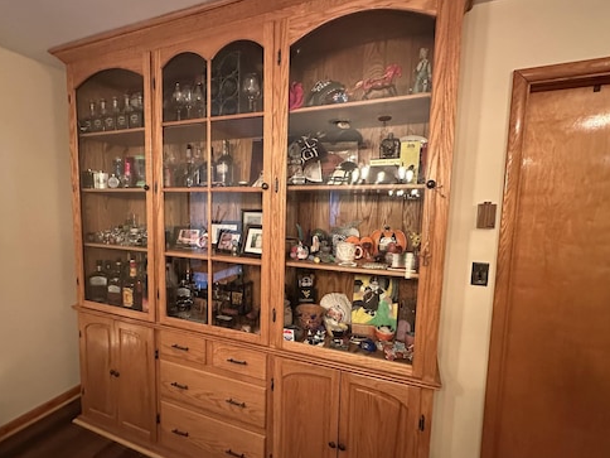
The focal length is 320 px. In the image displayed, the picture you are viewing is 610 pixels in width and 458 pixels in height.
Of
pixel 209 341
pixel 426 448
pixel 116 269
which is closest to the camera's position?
pixel 426 448

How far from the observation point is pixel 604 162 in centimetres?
157

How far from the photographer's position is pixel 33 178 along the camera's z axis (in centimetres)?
194

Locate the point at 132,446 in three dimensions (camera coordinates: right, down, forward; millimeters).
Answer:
(-1073, 1348, 1812)

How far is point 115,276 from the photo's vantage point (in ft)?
6.40

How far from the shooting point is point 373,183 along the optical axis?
4.88 feet

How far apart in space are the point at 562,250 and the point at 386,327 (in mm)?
902

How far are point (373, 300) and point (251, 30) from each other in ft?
4.59

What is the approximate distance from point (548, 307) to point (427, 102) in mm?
1160

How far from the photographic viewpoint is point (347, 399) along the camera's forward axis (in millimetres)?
1422

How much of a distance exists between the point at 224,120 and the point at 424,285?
1.21 meters

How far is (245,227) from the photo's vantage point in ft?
5.57

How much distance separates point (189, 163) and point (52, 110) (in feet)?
4.07

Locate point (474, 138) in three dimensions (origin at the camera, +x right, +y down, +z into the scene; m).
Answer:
(0.79, -0.43, 1.62)

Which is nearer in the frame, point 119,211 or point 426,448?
point 426,448

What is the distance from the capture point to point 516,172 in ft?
5.18

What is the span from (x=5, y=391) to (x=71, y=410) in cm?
45

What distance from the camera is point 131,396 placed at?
1809 millimetres

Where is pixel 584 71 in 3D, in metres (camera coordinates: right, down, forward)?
(1.15, -0.65, 1.49)

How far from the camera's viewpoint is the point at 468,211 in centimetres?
165

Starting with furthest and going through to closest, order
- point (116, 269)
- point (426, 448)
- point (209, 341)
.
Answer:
point (116, 269), point (209, 341), point (426, 448)

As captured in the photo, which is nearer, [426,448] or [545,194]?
[426,448]
